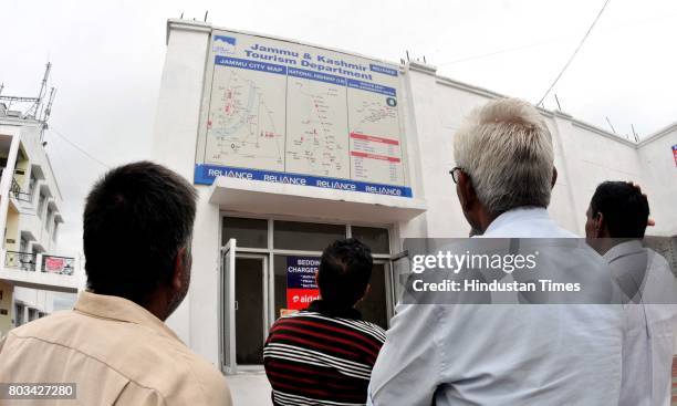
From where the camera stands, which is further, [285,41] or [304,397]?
[285,41]

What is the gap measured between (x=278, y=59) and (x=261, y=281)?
3.32 meters

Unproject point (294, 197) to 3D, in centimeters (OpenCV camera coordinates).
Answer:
(-57, -7, 568)

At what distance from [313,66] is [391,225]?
8.94 feet

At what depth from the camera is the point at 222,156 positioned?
580cm

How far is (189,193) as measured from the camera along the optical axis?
104 cm

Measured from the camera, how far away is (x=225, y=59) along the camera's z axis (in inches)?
247

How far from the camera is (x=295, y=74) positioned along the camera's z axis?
6.60 m

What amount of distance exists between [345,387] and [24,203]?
82.8 ft

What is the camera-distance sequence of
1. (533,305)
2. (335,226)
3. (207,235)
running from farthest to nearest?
(335,226) → (207,235) → (533,305)

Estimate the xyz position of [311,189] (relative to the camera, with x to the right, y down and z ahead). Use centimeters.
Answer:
(-36, -18, 577)

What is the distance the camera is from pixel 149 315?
0.87 meters

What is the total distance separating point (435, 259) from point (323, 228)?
17.6ft

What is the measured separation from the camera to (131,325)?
0.83 meters

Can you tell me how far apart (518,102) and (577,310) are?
548 mm

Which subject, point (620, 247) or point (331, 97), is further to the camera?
point (331, 97)

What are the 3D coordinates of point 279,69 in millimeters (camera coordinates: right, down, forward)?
(-888, -2008, 6535)

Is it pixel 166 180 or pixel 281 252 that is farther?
pixel 281 252

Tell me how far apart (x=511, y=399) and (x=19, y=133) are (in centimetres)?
2360

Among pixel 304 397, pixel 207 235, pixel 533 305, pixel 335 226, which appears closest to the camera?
pixel 533 305

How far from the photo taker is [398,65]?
740 centimetres

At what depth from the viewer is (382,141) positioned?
6.79 meters

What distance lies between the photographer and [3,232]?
58.0ft
